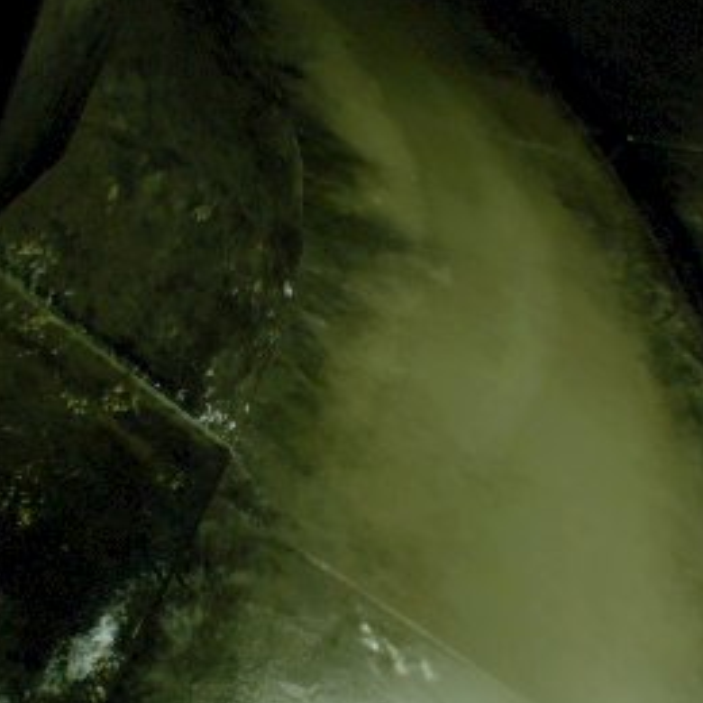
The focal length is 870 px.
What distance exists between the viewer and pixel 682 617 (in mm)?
2077

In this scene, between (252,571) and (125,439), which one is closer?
(125,439)

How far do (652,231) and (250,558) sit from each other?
8.09 ft

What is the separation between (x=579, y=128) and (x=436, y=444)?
2.15 metres

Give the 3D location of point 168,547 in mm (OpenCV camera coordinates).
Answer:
(-269, 291, 1223)

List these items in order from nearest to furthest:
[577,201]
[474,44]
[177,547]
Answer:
[177,547], [577,201], [474,44]

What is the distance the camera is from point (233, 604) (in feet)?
4.51

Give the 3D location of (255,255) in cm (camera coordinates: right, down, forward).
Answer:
(-20, -18, 175)

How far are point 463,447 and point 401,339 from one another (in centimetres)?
30

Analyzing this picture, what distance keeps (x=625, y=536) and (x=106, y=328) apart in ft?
4.58

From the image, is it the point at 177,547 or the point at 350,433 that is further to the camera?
the point at 350,433

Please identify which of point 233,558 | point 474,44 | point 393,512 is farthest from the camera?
point 474,44

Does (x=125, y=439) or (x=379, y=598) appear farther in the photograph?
(x=379, y=598)

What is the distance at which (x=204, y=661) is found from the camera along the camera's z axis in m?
1.28

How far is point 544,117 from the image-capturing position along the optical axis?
3.51m

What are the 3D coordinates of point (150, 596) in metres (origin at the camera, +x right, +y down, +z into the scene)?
(-0.28, 0.35, 1.16)

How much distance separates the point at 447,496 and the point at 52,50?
1.15 m

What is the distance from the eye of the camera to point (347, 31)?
2955 millimetres

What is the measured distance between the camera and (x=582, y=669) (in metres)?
1.76

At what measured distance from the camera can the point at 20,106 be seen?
1156 mm

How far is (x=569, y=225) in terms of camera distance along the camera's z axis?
305 centimetres

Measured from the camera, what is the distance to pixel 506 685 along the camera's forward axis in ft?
5.30

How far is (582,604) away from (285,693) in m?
0.83
